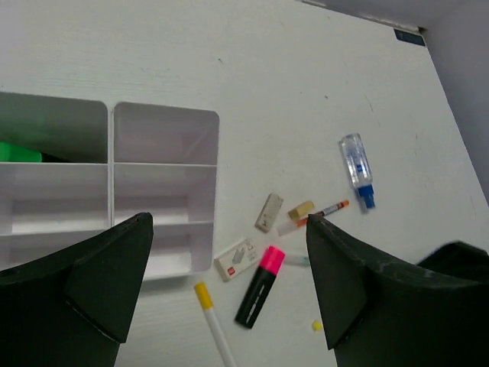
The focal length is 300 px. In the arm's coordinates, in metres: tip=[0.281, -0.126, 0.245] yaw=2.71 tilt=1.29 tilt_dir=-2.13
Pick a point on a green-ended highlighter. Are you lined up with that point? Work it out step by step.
Green-ended highlighter: pixel (19, 151)
Going straight down, the gripper lands at: (153, 268)
Error right in the picture ≈ -0.139 m
Error up in the picture ≈ 0.087 m
Picture right, in the arm's axes = (cos(yaw), sin(yaw)) = (cos(2.71), sin(2.71)) = (-0.908, 0.418)
Picture up, in the arm's axes = (-sin(yaw), cos(yaw)) = (-0.418, -0.908)
Move = error right × picture right + error up × picture up = -0.139 × (-0.908, 0.418) + 0.087 × (-0.418, -0.908) = (0.090, -0.137) m
Target = tip + move = (0.281, -0.126) + (0.090, -0.137) = (0.371, -0.263) m
Distance to move = √(0.090² + (-0.137)²) = 0.164 m
Lined up (within 0.02 m)? 0.164 ≥ 0.02, so no
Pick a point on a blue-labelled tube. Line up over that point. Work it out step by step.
Blue-labelled tube: pixel (356, 164)
Going straight down, the gripper lands at: (153, 268)
Error right in the picture ≈ 0.305 m
Error up in the picture ≈ 0.178 m
Picture right, in the arm's axes = (cos(yaw), sin(yaw)) = (cos(2.71), sin(2.71)) = (-0.908, 0.418)
Picture up, in the arm's axes = (-sin(yaw), cos(yaw)) = (-0.418, -0.908)
Move = error right × picture right + error up × picture up = 0.305 × (-0.908, 0.418) + 0.178 × (-0.418, -0.908) = (-0.351, -0.034) m
Target = tip + move = (0.281, -0.126) + (-0.351, -0.034) = (-0.070, -0.160) m
Distance to move = √((-0.351)² + (-0.034)²) = 0.353 m
Lined up already (within 0.02 m)? 0.353 ≥ 0.02, so no
